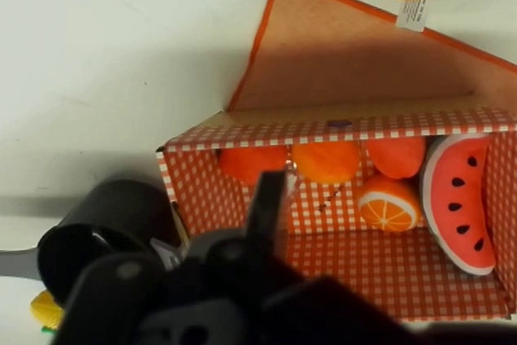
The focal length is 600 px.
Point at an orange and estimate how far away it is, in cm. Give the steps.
Position in the image: (388, 200)
Edges: (358, 194), (421, 215)
Apparent size = √((421 - 358)² + (215 - 194)²) = 66 px
Physical size ≈ 5.6 cm
Depth = focal length · physical size / apparent size = 600 · 5.6 / 66 = 50.9 cm
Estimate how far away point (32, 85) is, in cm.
53.0
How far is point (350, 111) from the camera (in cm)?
48.0
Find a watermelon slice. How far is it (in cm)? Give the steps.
Position in the image: (454, 170)
Edges: (423, 207), (482, 204)
Apparent size = √((482 - 423)² + (207 - 204)²) = 59 px
Physical size ≈ 4.7 cm
Depth = focal length · physical size / apparent size = 600 · 4.7 / 59 = 47.8 cm
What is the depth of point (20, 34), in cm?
50.7
